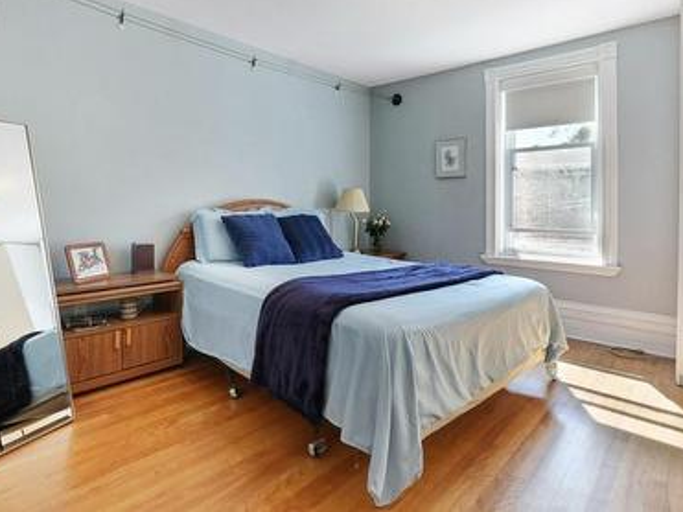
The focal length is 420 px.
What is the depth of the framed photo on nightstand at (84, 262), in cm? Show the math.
Edges: (67, 265), (108, 258)
Actual span ≈ 26.0 cm
Span in the image = √((108 - 67)² + (265 - 258)²) = 42 px
Distance = focal length × actual span / span in the image = 420 × 26.0 / 42 = 260.0 cm
